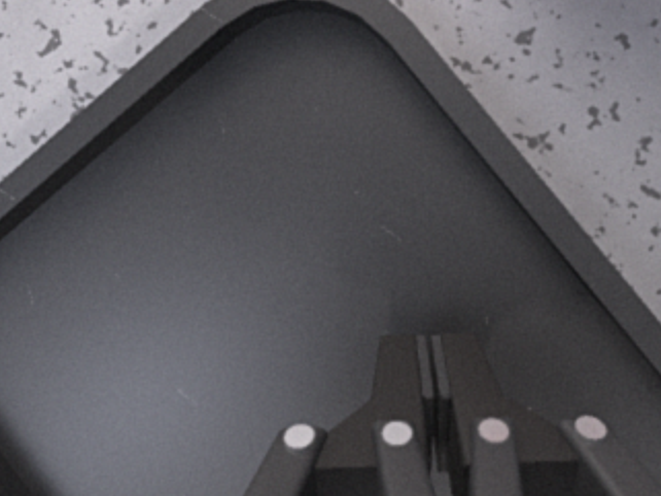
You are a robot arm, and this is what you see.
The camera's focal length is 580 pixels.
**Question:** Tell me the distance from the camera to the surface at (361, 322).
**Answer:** 13.3 centimeters

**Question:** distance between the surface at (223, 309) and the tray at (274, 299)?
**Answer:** 1.3 centimeters

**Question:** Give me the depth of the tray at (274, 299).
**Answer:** 13.7 centimeters

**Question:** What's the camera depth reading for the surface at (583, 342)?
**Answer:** 12.4 centimeters

